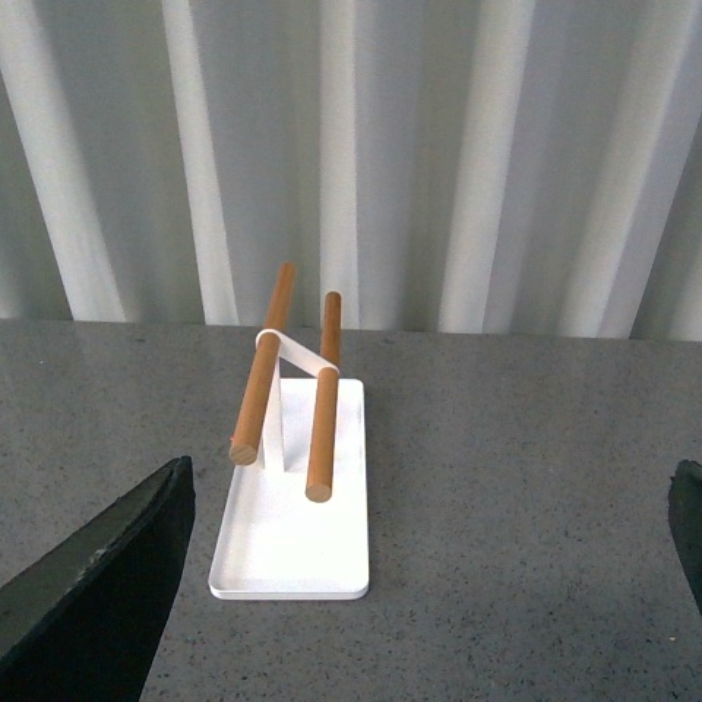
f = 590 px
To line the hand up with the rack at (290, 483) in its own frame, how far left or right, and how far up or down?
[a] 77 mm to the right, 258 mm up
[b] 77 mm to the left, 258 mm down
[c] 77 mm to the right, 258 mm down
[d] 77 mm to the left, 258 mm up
[b]
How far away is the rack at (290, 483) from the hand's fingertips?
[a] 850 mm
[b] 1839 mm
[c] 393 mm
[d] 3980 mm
[c]
